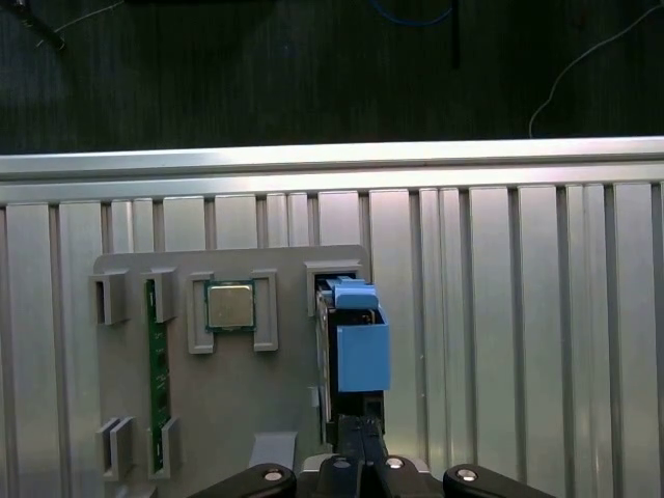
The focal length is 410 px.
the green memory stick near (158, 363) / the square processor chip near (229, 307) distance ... 2.5 in
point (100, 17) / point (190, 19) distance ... 9.4 in
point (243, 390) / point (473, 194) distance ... 9.2 in
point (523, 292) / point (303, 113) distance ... 35.5 in
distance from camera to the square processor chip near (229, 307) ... 11.6 in
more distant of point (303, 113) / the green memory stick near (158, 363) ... Point (303, 113)
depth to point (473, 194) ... 12.7 in
